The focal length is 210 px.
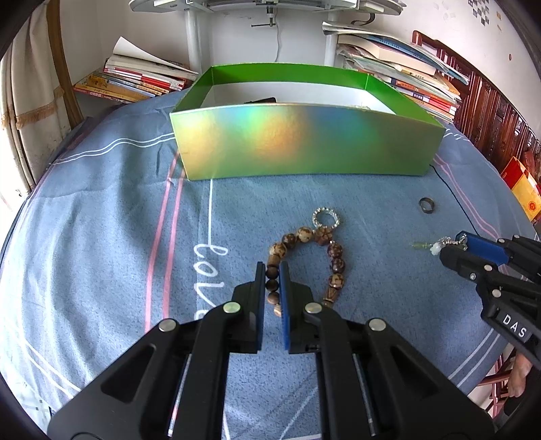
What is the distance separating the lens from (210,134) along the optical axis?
0.152 metres

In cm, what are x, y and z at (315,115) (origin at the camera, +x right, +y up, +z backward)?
(3.5, 7.7, -14.6)

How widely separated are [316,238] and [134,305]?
14.2 centimetres

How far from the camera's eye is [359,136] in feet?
0.531

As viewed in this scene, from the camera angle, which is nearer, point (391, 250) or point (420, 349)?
point (420, 349)

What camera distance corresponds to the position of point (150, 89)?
34.1 cm

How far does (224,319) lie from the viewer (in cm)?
6.9

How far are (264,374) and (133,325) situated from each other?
9.2cm

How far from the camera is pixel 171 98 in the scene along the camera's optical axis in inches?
13.51

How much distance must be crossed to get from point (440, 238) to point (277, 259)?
0.529ft

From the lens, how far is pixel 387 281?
0.424 feet

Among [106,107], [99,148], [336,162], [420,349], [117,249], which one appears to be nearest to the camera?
[420,349]

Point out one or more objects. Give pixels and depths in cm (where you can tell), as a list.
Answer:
- green box (304,142): 16.6 cm
- blue cloth (101,237): 14.6 cm
- wooden bead bracelet (306,234)
- beaded ring (325,216)

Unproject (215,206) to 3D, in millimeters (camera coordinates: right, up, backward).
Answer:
(-46, 7, -171)

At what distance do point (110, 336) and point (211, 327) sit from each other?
107 mm

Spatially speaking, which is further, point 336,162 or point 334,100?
point 334,100

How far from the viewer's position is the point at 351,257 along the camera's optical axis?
0.143 m

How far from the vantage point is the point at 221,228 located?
15.7cm
